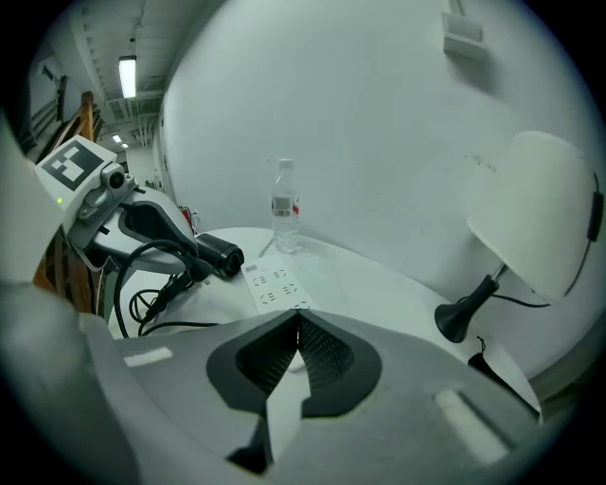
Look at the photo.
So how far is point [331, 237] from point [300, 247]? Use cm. The distance is about 10.4 centimeters.
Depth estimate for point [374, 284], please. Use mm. Depth: 305 millimeters.
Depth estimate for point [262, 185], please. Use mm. Depth: 526 millimeters.
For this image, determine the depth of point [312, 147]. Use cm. 35.0 centimeters from the camera.
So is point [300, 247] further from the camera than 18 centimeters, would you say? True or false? true
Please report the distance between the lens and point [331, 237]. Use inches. It's about 17.1 inches away.
